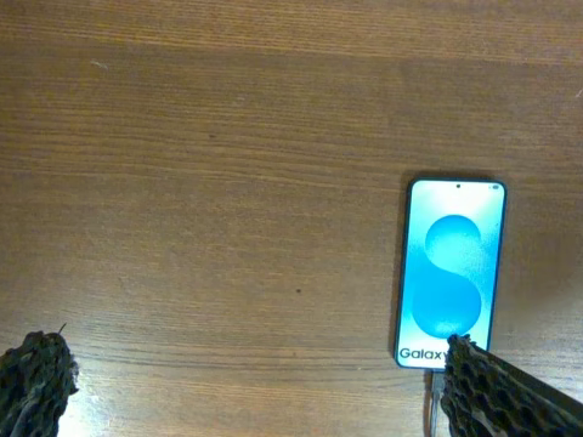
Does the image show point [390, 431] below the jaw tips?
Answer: Yes.
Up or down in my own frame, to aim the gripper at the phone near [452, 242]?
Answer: Down.
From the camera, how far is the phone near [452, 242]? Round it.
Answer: 0.32 metres.
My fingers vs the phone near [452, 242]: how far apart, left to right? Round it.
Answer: Right 0.15 metres.
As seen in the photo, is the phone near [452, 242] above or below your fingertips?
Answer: Above.
